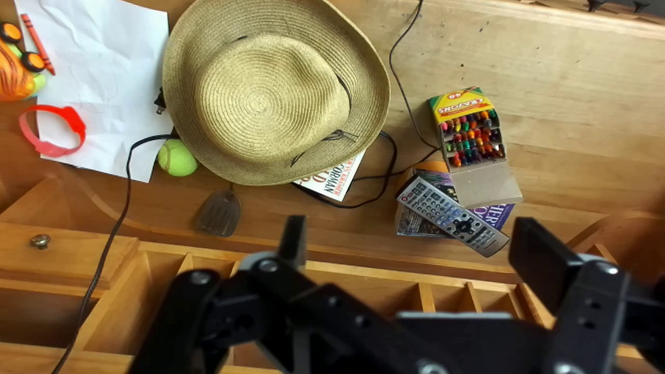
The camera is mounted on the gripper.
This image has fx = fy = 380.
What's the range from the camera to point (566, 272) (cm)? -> 12.3 cm
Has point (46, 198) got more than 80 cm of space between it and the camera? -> no
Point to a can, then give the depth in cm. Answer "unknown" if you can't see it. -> unknown
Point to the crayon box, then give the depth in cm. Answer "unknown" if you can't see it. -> (461, 106), 52.0 cm
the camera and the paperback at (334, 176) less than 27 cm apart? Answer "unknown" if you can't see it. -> no
